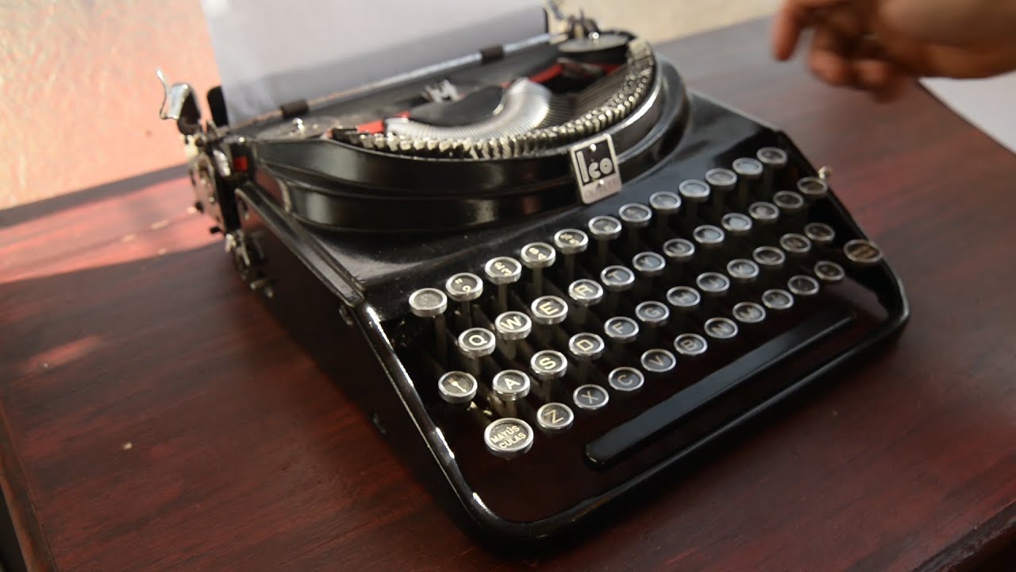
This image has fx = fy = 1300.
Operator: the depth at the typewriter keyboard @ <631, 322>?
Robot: 51.8 centimeters
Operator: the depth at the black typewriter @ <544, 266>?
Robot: 51.3 centimeters
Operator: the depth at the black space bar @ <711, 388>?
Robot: 50.4 centimeters
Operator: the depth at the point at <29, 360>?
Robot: 55.7 centimeters
